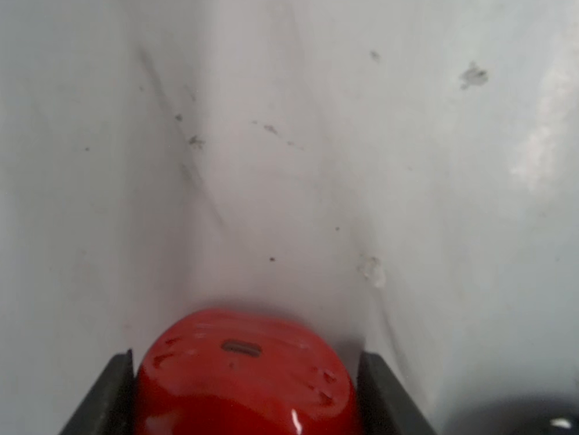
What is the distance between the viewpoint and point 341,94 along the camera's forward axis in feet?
0.264

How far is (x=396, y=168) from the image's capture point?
0.282ft

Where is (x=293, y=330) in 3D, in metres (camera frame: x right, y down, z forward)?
(0.000, 0.024, 0.097)

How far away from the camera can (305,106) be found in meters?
0.082

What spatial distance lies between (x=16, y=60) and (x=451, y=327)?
0.121 metres

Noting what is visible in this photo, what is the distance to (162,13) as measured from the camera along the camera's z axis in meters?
0.077

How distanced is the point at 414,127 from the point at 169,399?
0.071 meters

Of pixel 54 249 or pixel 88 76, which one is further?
pixel 54 249

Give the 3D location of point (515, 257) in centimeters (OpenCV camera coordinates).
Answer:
(4.8, 0.7, 9.1)

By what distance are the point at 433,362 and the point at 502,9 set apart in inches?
3.03

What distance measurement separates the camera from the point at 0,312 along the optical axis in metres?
0.123

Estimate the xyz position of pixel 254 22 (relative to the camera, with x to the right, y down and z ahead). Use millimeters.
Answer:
(-8, -38, 76)

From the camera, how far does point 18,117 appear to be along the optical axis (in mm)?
92

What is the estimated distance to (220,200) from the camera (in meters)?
0.095

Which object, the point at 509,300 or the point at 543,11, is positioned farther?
the point at 509,300

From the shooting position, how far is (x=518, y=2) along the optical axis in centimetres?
7.0

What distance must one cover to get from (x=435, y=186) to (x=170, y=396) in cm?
6.7

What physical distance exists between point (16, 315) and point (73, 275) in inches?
1.16

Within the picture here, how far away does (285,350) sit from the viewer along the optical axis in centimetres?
9.0

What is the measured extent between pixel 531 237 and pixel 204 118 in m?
0.074

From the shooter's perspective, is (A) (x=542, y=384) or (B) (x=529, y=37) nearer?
(B) (x=529, y=37)
